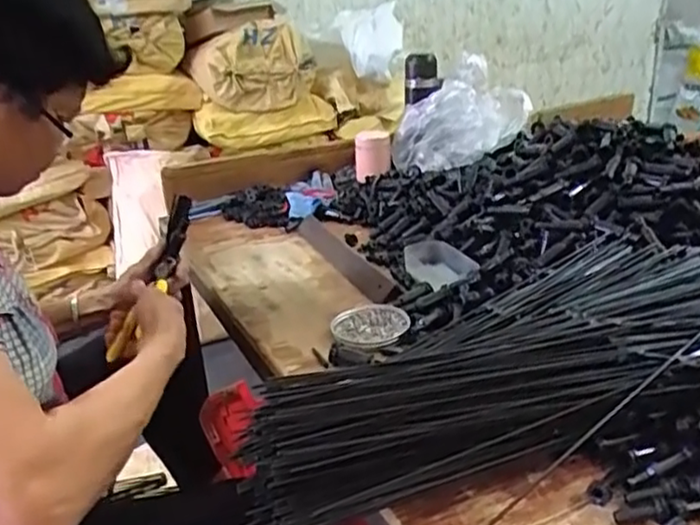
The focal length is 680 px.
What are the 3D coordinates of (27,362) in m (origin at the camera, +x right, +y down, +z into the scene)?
(-0.323, 0.100, 0.681)

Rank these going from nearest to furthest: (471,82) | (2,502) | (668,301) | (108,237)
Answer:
1. (2,502)
2. (668,301)
3. (471,82)
4. (108,237)

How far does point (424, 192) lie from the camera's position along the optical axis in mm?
1084

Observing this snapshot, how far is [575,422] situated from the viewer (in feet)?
1.774

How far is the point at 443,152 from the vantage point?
48.26 inches

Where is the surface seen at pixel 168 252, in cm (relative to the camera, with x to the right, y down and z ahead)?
(-23.2, -1.3, 87.0)

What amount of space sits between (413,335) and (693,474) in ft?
0.991

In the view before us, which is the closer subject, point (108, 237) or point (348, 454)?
point (348, 454)

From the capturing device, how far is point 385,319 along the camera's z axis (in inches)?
31.83

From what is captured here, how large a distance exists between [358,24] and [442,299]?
178.1 cm

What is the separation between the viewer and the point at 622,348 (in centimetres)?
58.6

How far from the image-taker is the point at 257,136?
2288 millimetres

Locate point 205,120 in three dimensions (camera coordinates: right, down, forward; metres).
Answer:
(-0.504, -0.495, 2.373)

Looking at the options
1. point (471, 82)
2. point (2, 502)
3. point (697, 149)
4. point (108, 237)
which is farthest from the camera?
point (108, 237)

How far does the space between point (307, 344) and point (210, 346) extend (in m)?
1.574

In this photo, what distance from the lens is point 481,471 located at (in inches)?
21.07

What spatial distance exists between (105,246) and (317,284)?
1.522 metres

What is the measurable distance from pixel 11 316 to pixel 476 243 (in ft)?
1.835

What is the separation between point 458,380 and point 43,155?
0.443 meters

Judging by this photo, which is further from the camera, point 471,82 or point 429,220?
point 471,82

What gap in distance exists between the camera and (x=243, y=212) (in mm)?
1204

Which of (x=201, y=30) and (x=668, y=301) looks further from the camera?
(x=201, y=30)

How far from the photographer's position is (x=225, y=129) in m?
2.196
